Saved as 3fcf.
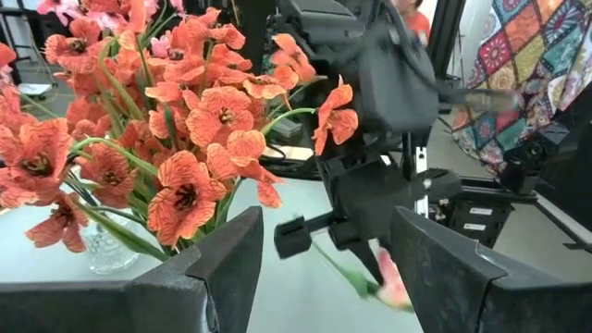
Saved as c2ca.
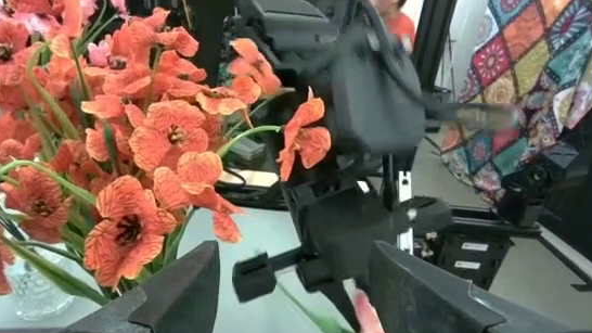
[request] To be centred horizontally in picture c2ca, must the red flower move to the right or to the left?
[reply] right
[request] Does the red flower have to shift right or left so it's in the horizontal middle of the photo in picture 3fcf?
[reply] right
